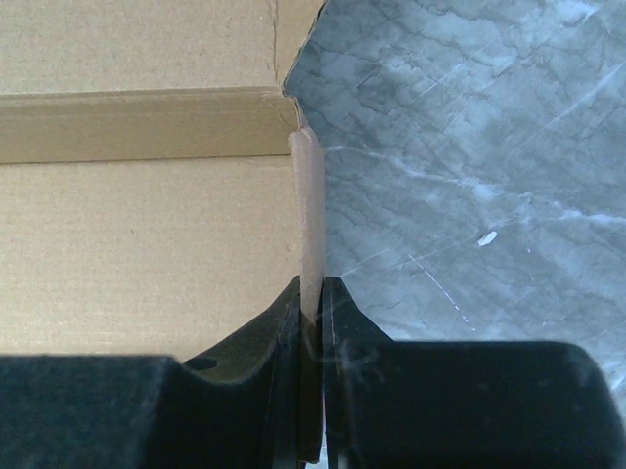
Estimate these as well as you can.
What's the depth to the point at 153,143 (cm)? Looks like 15.5 centimeters.
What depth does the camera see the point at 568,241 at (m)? 0.165 meters from the camera.
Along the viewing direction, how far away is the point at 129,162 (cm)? The camera is 16.4 centimeters from the point at 129,162.
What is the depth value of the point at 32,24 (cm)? Estimated at 14.5 centimeters.
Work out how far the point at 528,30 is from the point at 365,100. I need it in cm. ~5.9 centimeters
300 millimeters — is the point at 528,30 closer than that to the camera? Yes.
